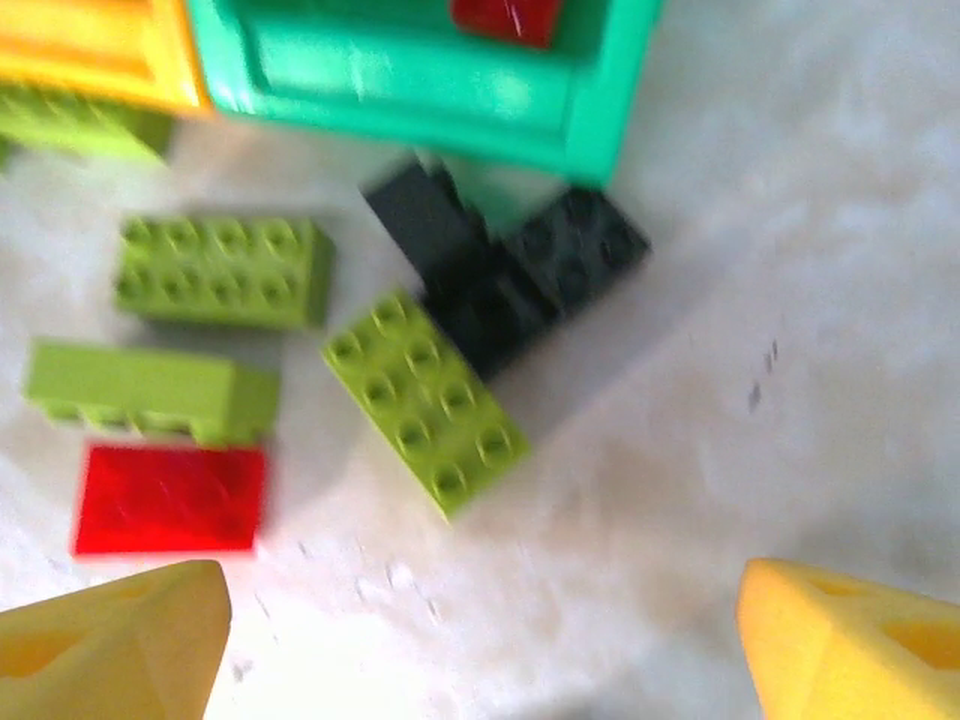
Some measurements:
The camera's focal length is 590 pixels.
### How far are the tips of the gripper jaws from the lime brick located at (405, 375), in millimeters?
85 mm

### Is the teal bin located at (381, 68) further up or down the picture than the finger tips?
up

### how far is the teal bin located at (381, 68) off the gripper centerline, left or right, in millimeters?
27 mm to the left

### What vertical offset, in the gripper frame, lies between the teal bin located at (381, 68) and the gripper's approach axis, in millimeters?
76 mm up

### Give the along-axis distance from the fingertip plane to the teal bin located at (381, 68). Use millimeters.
110 mm

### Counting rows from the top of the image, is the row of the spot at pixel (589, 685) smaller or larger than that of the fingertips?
larger

